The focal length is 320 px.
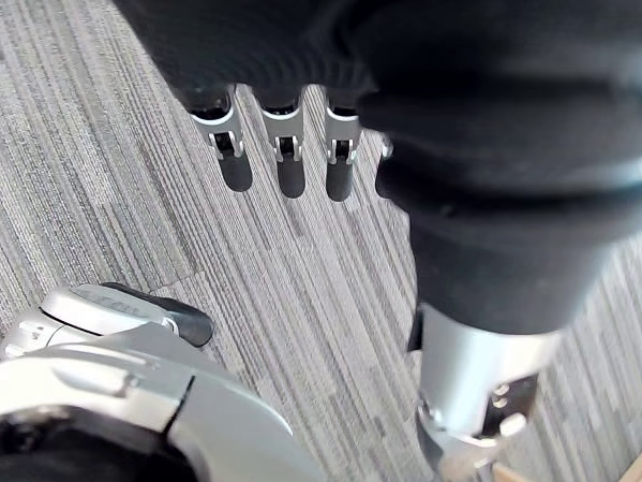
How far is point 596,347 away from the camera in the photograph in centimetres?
97.6

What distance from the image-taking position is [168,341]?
14.9 cm

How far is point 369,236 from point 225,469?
63.9cm

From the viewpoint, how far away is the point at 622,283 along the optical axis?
1.058m

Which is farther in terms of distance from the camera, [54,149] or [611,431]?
[611,431]

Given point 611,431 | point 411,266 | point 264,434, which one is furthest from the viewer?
point 611,431

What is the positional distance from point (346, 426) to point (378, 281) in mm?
304

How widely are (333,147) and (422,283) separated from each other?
0.282ft

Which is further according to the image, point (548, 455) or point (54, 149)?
point (548, 455)

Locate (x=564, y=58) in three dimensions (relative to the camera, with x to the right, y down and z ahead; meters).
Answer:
(0.027, -0.020, 0.036)

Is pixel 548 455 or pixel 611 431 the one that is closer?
pixel 548 455

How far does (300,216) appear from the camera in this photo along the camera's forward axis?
2.096ft

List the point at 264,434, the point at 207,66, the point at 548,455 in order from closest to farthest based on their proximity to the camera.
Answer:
the point at 207,66, the point at 264,434, the point at 548,455

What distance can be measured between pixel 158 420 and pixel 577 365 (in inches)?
47.65

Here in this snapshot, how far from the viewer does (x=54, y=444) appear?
0.075 meters

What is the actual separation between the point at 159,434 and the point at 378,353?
2.157 ft

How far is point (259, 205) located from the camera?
0.608 m

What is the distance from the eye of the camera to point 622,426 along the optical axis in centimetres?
100.9

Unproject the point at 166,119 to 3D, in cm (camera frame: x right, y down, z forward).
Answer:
(-25.9, -20.3, 55.6)

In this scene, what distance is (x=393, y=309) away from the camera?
0.710 m

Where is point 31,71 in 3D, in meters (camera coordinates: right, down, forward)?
(-0.426, -0.249, 0.488)

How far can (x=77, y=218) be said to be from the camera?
1.627 ft

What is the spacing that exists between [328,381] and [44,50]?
2.373 feet
